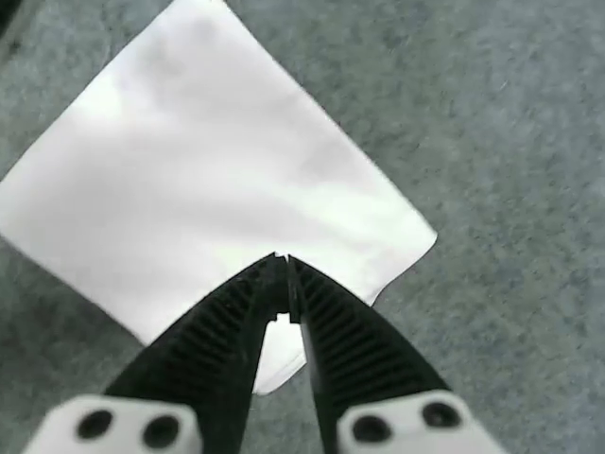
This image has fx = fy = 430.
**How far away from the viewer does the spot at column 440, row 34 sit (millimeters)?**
roughly 231 mm

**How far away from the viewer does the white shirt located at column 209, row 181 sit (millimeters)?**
roughly 226 mm

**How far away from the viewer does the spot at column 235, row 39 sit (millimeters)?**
roughly 219 mm

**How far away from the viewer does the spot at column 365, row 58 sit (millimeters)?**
roughly 232 mm

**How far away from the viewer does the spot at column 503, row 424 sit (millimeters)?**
roughly 279 mm

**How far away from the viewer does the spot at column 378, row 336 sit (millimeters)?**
roughly 97 mm

